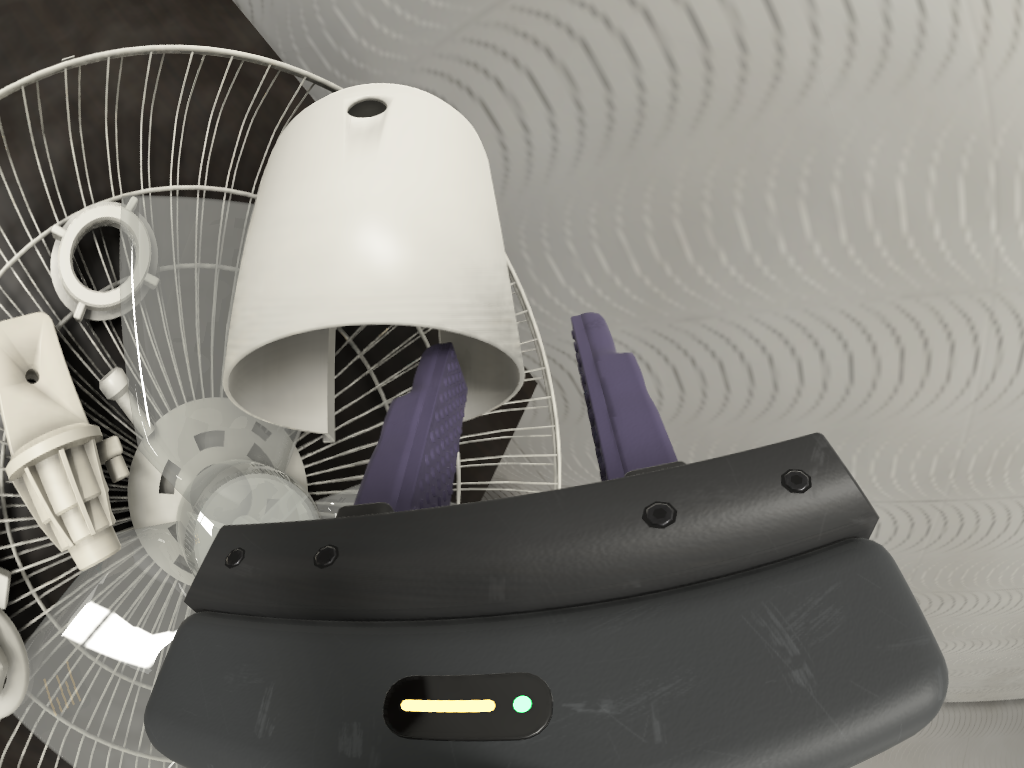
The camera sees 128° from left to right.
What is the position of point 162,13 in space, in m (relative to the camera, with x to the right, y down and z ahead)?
(-0.211, -0.223, 0.150)

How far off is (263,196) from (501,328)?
0.102m

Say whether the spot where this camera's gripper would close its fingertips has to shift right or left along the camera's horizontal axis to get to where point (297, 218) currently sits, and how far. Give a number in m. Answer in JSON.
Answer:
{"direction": "left", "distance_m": 0.067}

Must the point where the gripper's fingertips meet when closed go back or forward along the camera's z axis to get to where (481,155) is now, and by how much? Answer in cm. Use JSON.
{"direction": "forward", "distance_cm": 2.2}

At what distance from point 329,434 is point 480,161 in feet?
0.452

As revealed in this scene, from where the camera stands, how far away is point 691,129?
26.1cm

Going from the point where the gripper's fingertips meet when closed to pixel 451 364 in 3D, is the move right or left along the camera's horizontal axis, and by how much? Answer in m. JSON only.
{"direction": "left", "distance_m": 0.021}

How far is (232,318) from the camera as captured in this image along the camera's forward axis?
12.9cm

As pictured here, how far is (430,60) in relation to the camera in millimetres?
299

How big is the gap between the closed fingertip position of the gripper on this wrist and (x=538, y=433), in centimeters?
49.6

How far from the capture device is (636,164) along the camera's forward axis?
0.987 feet

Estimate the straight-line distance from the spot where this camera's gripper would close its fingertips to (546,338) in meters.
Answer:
0.340

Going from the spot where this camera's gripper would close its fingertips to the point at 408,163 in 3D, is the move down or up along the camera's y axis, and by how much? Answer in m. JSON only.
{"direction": "up", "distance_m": 0.063}

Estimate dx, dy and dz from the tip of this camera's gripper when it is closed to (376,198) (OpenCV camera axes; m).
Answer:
(-0.043, -0.046, -0.026)

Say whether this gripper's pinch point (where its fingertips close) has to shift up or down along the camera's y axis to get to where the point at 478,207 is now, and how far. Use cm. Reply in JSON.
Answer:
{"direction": "up", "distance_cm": 5.2}

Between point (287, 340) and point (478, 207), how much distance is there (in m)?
0.108

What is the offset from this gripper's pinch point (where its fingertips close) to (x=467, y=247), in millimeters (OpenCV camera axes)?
(-16, -33, -15)

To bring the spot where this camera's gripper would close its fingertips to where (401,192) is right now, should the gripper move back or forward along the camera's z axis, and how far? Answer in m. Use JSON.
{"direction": "back", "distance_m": 0.022}

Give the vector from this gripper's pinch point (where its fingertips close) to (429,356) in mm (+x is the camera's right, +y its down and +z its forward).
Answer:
(-28, 1, -10)

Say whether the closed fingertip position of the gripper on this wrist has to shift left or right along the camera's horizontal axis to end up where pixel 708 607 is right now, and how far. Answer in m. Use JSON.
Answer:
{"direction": "right", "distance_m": 0.020}
